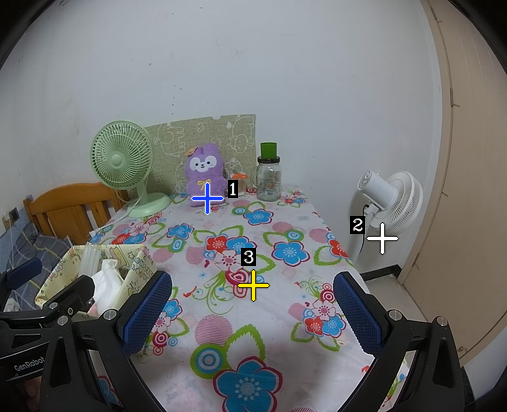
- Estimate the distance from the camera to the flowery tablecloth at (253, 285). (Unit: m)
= 0.336
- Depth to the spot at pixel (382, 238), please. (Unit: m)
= 0.985
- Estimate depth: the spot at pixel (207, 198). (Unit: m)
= 0.623
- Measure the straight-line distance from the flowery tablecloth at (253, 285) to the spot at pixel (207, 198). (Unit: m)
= 0.373
